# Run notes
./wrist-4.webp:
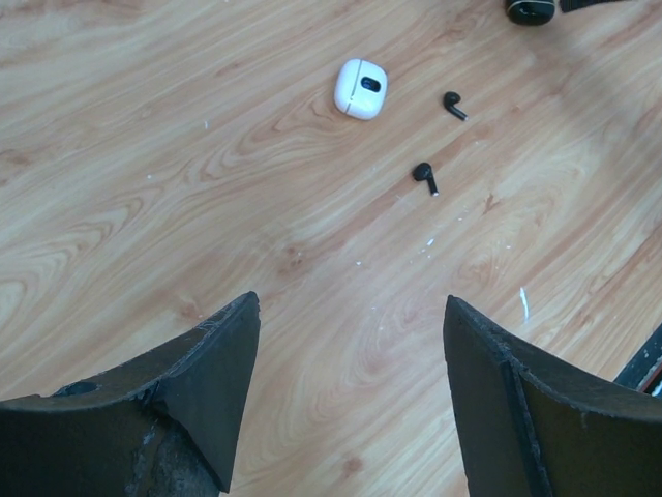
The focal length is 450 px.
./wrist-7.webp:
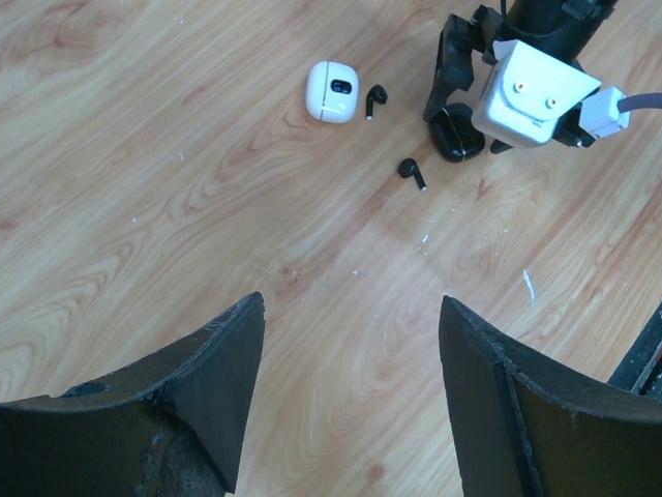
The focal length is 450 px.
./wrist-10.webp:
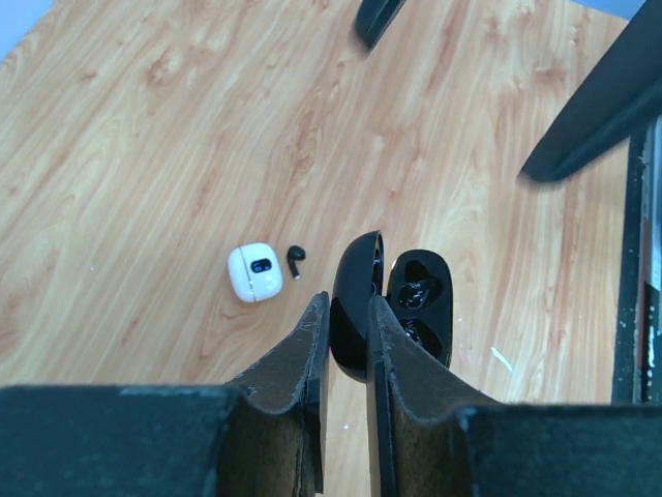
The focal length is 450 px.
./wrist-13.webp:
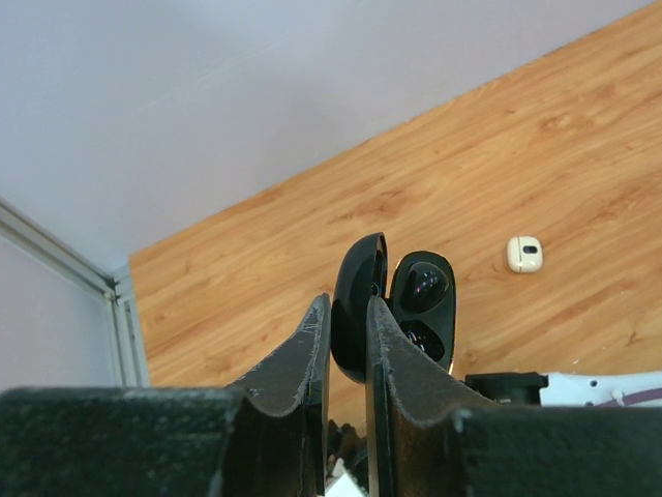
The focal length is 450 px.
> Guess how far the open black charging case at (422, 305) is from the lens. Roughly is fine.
150 millimetres
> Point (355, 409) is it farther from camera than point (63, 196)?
no
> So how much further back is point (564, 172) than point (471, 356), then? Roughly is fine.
109 millimetres
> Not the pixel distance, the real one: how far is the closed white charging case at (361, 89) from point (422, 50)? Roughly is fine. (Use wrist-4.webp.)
101 millimetres
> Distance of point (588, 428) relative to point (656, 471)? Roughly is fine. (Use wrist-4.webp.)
10 millimetres
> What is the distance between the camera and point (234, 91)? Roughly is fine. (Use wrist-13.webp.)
645 millimetres
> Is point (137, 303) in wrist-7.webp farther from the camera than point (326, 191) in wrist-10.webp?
no
